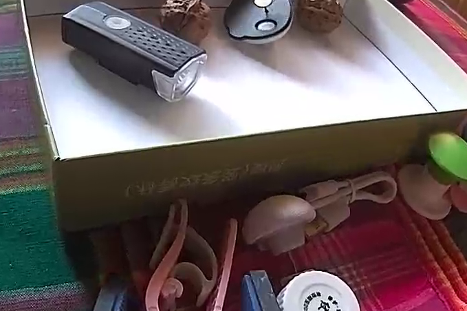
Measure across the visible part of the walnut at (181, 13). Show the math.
Real span ≈ 2.8 cm
Edge pixels: (163, 4), (211, 28)
Span in pixels = √((211 - 163)² + (28 - 4)²) = 54 px
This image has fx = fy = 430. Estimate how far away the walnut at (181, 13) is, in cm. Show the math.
Depth = focal length × real span / span in pixels = 430 × 2.8 / 54 = 22.3 cm
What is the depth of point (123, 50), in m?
0.177
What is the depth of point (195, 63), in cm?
18.1
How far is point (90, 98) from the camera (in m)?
0.181
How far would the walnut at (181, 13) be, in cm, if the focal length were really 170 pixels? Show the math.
Depth = focal length × real span / span in pixels = 170 × 2.8 / 54 = 8.8 cm
